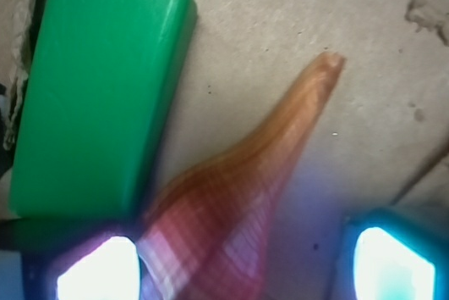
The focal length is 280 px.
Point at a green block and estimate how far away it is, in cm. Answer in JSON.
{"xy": [115, 34], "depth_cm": 6.0}
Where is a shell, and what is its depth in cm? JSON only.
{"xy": [201, 247], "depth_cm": 6.9}
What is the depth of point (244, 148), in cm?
7.1
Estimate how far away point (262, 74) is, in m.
0.070
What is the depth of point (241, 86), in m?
0.071
